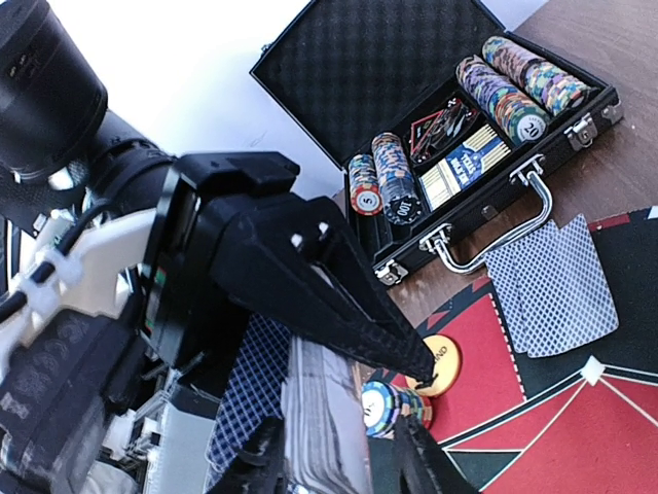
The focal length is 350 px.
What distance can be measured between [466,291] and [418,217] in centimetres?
10.5

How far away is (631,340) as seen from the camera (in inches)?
5.50

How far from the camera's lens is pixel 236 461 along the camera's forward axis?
6.6 centimetres

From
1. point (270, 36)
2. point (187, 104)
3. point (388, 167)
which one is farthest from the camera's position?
point (187, 104)

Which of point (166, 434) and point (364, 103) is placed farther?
point (166, 434)

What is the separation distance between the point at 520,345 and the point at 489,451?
6.9cm

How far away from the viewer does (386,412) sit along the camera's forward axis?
21.2cm

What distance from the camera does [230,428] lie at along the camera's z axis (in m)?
0.089

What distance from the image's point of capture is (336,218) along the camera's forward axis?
136 mm

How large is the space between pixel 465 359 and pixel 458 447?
0.206 ft

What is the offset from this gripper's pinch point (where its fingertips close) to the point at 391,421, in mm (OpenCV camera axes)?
(36, 62, 116)

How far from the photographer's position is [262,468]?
71mm

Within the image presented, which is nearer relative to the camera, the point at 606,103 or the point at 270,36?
the point at 606,103

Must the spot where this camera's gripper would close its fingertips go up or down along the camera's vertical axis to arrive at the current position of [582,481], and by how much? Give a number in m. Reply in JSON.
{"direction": "down", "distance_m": 0.070}

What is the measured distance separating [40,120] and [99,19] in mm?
530

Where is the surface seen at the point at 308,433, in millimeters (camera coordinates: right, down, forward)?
(-6, 45, 74)

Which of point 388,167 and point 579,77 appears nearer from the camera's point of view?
point 579,77

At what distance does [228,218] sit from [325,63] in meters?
0.419

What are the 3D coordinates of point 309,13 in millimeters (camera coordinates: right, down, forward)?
(-32, -314, 406)

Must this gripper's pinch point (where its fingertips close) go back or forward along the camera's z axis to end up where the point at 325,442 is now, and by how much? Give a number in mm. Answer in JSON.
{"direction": "back", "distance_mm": 19}

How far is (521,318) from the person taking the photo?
0.649 ft

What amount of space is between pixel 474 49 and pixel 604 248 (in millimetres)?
308

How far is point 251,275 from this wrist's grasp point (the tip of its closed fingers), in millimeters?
52

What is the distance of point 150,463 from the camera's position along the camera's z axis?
2.033 ft

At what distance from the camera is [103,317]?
0.071 meters

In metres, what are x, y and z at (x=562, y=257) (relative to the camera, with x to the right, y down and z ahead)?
(0.152, 0.009, 0.197)

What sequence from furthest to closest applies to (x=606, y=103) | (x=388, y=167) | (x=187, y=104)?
(x=187, y=104) → (x=388, y=167) → (x=606, y=103)
